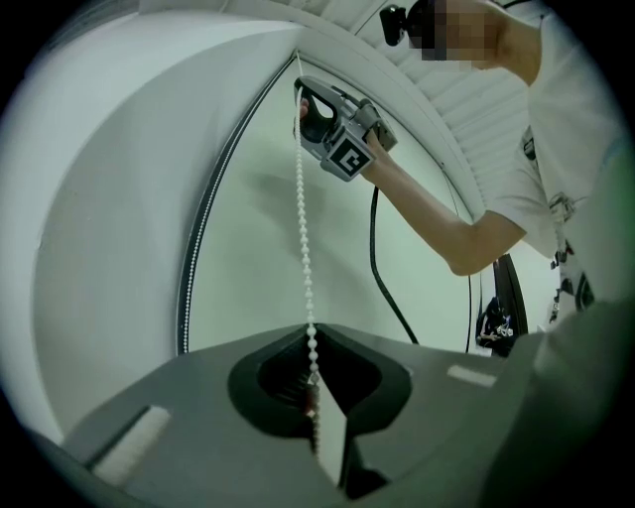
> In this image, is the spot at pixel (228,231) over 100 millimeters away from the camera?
yes
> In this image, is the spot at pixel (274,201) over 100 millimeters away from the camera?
yes
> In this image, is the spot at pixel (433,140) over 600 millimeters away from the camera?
yes
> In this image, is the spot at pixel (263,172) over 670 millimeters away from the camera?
no
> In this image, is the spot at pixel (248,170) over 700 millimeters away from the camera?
no
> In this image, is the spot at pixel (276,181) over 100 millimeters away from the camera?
yes
